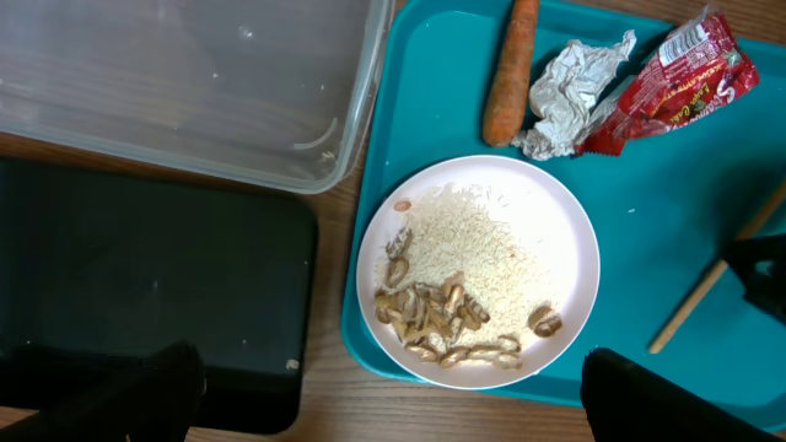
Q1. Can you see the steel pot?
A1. no

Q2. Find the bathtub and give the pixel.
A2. no bathtub in this image

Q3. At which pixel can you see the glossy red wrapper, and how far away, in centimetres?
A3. (669, 85), 27.4 centimetres

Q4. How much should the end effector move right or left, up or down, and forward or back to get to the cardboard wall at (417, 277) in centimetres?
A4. cardboard wall not found

